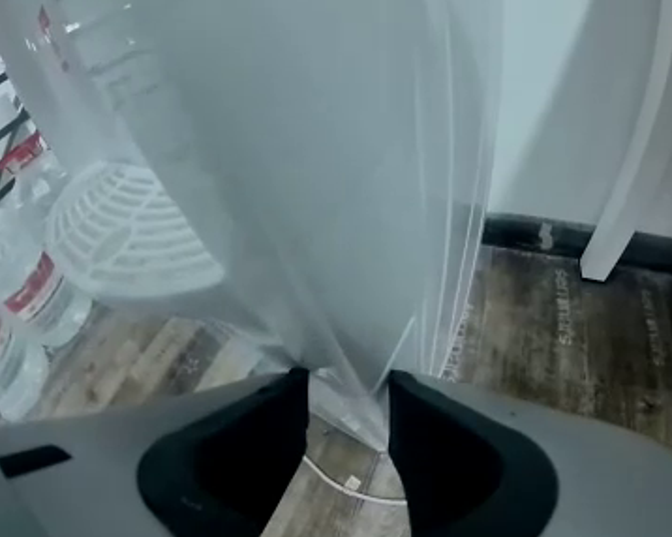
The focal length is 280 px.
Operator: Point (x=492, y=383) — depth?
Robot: 41.8 centimeters.
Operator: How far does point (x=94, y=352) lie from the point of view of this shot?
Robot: 66.2 centimeters.
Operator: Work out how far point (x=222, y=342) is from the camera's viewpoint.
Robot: 60.5 centimeters.
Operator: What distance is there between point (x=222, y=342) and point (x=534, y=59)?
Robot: 79.4 centimeters.
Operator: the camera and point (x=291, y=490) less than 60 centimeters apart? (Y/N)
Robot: Y.
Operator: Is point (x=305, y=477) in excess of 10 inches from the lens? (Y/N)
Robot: Y.
